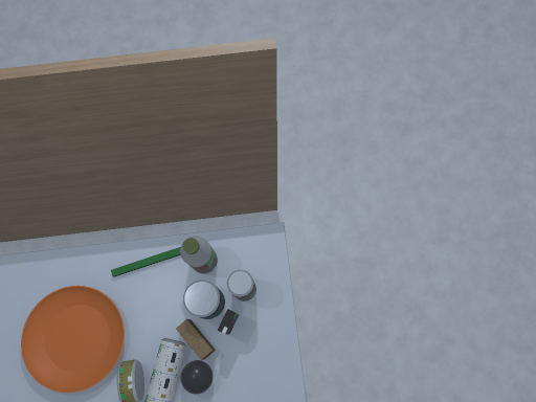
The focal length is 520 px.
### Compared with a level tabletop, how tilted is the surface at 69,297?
29 degrees

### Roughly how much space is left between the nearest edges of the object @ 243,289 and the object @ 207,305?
2.0cm

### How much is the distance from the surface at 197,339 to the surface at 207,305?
8.7cm

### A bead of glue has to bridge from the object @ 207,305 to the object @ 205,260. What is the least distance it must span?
2.6cm

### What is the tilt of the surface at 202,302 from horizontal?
0 degrees

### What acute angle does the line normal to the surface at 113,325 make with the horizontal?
63 degrees

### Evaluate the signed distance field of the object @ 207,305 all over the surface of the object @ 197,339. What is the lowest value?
1.5cm

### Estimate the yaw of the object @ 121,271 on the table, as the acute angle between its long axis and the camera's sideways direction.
19 degrees

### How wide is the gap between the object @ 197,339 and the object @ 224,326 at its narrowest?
3.6cm

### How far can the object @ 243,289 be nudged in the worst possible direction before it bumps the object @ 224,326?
2.8cm

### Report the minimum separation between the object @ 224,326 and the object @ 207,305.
1.9cm

